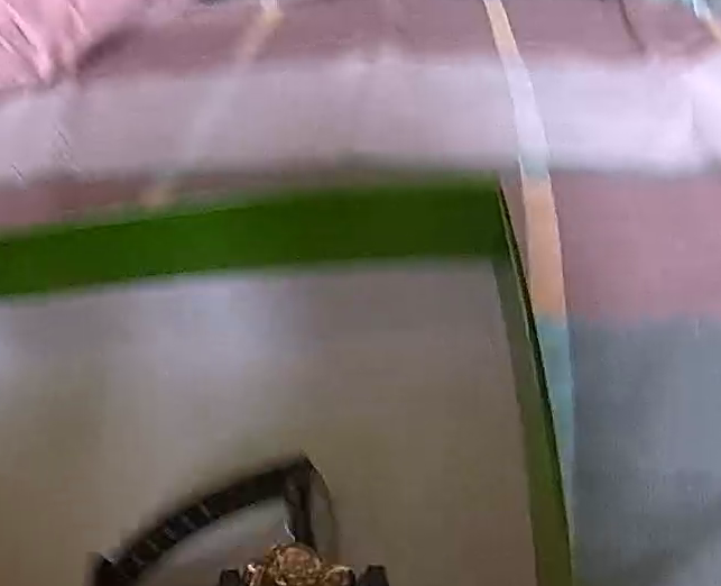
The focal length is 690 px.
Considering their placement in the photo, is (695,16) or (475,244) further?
(695,16)

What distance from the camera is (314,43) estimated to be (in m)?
0.512

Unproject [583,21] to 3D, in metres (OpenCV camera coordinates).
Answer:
(0.178, -0.221, 0.504)

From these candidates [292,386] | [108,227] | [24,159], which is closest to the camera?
[108,227]

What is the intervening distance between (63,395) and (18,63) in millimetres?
397

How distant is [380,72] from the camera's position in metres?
0.459

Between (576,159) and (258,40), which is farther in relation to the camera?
(258,40)

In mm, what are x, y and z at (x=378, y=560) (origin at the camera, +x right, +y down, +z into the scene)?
(6, 81, 199)

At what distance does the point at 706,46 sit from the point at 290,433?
0.423m

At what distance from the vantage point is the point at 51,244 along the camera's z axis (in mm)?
238

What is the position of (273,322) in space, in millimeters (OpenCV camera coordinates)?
(-33, 11, 260)

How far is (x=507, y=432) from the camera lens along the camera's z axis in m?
0.229

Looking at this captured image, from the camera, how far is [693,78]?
415 mm

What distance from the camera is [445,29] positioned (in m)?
0.508

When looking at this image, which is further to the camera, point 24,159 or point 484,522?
point 24,159

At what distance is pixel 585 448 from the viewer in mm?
222

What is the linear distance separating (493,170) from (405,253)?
0.136m

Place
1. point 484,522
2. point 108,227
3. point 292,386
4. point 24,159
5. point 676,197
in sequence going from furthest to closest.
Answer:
point 24,159, point 676,197, point 292,386, point 108,227, point 484,522

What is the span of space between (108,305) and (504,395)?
153mm

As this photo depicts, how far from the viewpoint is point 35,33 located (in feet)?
1.727

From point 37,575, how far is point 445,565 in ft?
0.452

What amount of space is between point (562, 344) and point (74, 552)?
195 millimetres

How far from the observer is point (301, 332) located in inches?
10.30
